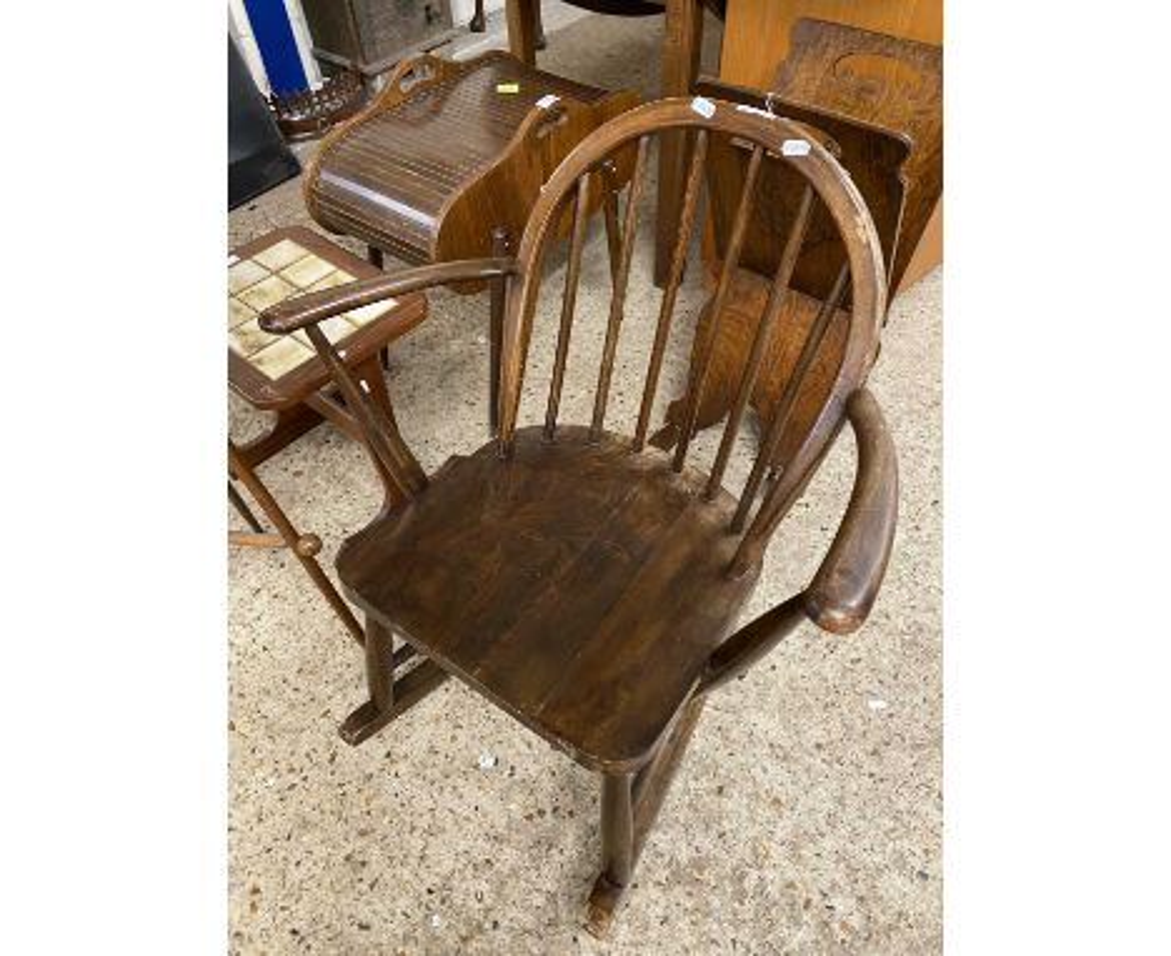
**Question:** In terms of distance to the camera, which is greater: the wooden side table at (x=299, y=374) or the chair backrest hoop?
**Answer:** The wooden side table

**Question:** Quick check: the chair backrest hoop wider than 23 inches?
**Answer:** No

**Question:** Estimate how far from the lens the wooden spindle at (x=716, y=309) is. Round it. Say it as you would aloud.
**Answer:** Forty inches

